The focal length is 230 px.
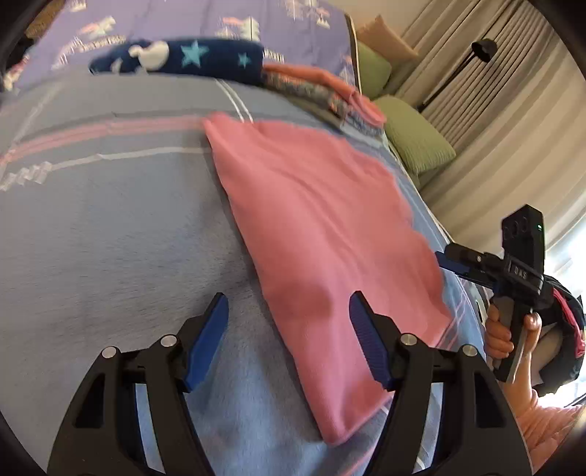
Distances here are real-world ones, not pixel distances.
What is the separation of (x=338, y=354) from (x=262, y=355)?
1.63 inches

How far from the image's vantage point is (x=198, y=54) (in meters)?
0.278

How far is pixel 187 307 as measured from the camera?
0.343 feet

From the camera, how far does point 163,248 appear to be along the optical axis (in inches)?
4.54

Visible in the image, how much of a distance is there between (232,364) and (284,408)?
0.037 m

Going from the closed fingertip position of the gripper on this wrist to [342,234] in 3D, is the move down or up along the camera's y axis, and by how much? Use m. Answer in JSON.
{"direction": "up", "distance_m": 0.037}

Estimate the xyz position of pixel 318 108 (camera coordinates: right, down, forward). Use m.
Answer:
(0.049, -0.229, 0.350)

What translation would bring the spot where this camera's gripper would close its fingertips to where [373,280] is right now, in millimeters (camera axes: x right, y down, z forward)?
(63, -2, 30)

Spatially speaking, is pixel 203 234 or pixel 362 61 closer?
pixel 203 234

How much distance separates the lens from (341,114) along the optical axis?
0.318 m

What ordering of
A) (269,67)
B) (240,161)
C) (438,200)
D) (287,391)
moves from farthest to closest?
(438,200)
(269,67)
(240,161)
(287,391)

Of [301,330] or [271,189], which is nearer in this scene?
[301,330]

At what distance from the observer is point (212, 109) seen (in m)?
0.224

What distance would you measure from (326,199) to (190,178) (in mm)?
109

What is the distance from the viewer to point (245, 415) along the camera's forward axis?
3.34 inches

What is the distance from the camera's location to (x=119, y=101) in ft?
0.528

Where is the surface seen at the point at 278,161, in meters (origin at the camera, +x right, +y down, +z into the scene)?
(-0.011, -0.066, 0.188)

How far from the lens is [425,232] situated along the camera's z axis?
1.029 feet

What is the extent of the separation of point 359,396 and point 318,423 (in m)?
0.029

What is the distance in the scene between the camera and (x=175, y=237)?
0.123 metres

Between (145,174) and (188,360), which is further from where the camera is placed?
(145,174)

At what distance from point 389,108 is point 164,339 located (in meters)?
1.353

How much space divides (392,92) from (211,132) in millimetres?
1554

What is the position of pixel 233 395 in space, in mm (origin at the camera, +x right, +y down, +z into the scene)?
(-28, 78, 89)

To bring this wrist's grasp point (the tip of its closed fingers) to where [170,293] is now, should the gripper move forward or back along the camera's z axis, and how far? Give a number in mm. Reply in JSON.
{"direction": "back", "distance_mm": 27}

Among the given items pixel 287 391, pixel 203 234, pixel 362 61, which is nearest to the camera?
pixel 287 391

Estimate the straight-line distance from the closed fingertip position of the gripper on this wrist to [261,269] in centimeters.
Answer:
2.3
